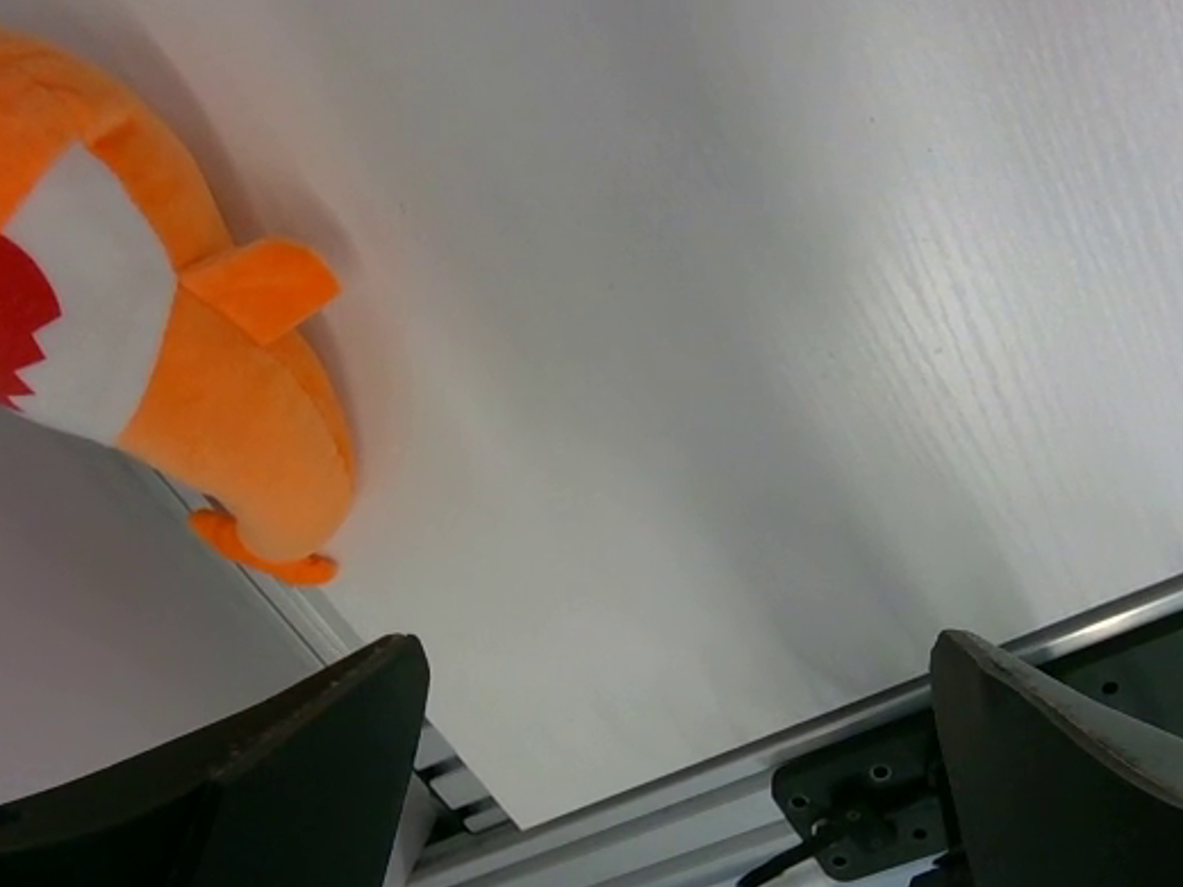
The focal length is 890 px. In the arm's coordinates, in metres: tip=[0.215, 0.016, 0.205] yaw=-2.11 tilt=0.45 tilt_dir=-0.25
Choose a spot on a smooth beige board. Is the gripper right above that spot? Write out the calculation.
Smooth beige board: pixel (776, 337)
Where the gripper would land: (753, 371)
Error right in the picture: about 0.009 m
Error up in the picture: about 0.012 m
Picture right, in the arm's axes = (cos(yaw), sin(yaw)) = (cos(-2.11), sin(-2.11)) = (-0.513, -0.858)
Picture up, in the arm's axes = (-sin(yaw), cos(yaw)) = (0.858, -0.513)
Move = error right * picture right + error up * picture up = 0.009 * (-0.513, -0.858) + 0.012 * (0.858, -0.513) = (0.006, -0.014) m
Target = tip + move = (0.215, 0.016) + (0.006, -0.014) = (0.221, 0.002) m
Distance to move = sqrt(0.006^2 + (-0.014)^2) = 0.015 m
Lined up (within 0.02 m)? 0.015 < 0.02, so yes
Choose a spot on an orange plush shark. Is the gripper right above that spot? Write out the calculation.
Orange plush shark: pixel (98, 303)
Where the gripper would land: (753, 371)
Error right in the picture: about -0.181 m
Error up in the picture: about 0.038 m
Picture right, in the arm's axes = (cos(yaw), sin(yaw)) = (cos(-2.11), sin(-2.11)) = (-0.513, -0.858)
Picture up, in the arm's axes = (-sin(yaw), cos(yaw)) = (0.858, -0.513)
Move = error right * picture right + error up * picture up = -0.181 * (-0.513, -0.858) + 0.038 * (0.858, -0.513) = (0.125, 0.136) m
Target = tip + move = (0.215, 0.016) + (0.125, 0.136) = (0.340, 0.152) m
Distance to move = sqrt(0.125^2 + 0.136^2) = 0.185 m
Lined up (within 0.02 m)? 0.185 >= 0.02, so no
